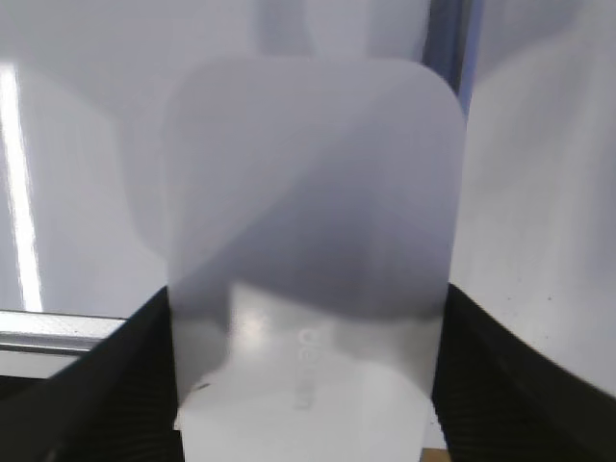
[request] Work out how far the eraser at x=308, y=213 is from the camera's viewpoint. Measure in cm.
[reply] 9.7 centimeters.
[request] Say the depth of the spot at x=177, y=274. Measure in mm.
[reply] 100 millimeters.
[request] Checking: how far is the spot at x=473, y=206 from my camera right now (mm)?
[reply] 199 millimeters.
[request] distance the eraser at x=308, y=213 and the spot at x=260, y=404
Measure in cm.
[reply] 4.8 centimeters.
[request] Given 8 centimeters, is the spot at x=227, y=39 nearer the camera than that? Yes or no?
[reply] No.
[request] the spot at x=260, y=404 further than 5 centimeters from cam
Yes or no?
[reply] Yes.
